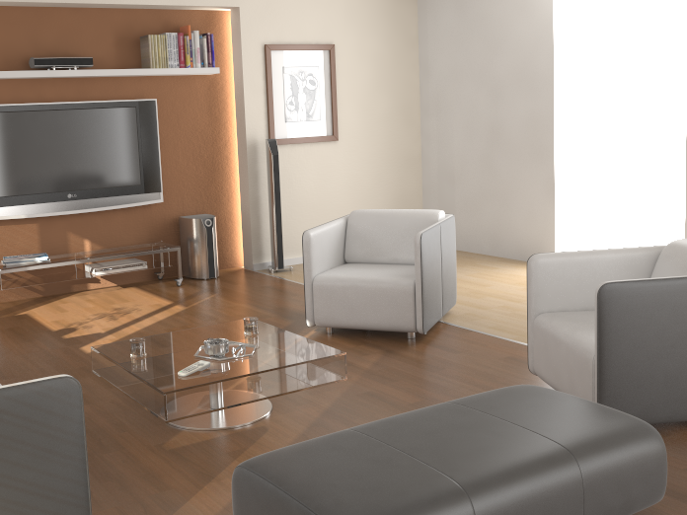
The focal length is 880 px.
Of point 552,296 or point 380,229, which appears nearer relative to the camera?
point 552,296

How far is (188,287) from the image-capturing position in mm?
7140

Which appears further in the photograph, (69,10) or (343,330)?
(69,10)

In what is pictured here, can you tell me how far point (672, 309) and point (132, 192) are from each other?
4777mm

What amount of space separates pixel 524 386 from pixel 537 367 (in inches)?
38.0

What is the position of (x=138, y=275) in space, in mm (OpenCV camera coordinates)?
(-1762, 158, 7445)

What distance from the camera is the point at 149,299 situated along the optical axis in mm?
6732

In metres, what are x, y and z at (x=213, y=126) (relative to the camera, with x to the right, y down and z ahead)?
(-1.15, -1.16, 7.68)

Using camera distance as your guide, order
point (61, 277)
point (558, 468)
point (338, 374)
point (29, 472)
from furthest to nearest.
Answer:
1. point (61, 277)
2. point (338, 374)
3. point (558, 468)
4. point (29, 472)

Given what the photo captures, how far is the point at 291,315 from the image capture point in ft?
19.9

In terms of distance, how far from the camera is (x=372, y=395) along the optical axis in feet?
14.3

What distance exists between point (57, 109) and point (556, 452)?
528 cm

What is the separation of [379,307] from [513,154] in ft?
9.87

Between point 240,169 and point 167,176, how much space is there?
67 centimetres

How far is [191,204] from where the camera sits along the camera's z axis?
7651 millimetres

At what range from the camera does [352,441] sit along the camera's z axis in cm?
283

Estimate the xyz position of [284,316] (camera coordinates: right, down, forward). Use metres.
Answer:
(-0.41, 0.40, 6.04)

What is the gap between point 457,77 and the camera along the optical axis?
26.9ft

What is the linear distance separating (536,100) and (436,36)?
4.58 ft

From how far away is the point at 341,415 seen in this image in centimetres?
407

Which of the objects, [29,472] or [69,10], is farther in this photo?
[69,10]

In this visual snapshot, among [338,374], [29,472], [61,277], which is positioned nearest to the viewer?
[29,472]

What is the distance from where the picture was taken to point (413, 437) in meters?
2.84
